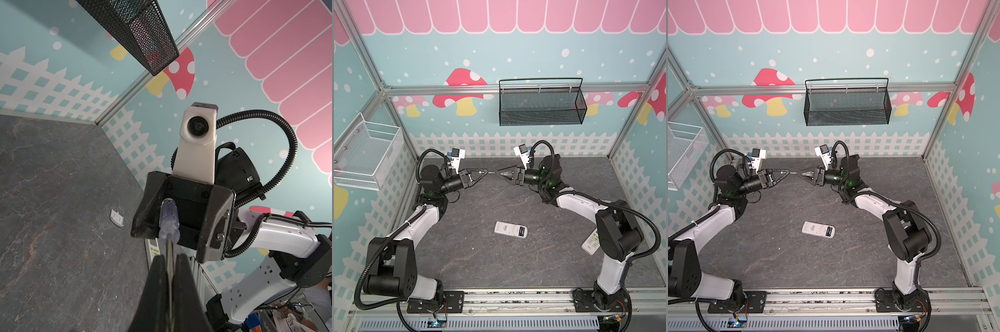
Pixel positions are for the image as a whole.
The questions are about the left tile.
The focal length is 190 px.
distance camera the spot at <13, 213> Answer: 35.0 centimetres.
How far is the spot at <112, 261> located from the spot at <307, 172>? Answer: 74.4 centimetres.
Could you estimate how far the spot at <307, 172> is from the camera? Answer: 70.6 centimetres.
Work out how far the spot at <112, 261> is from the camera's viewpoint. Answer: 47.4 centimetres.
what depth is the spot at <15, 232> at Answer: 33.7 centimetres.
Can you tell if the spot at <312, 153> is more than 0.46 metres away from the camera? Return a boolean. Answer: True
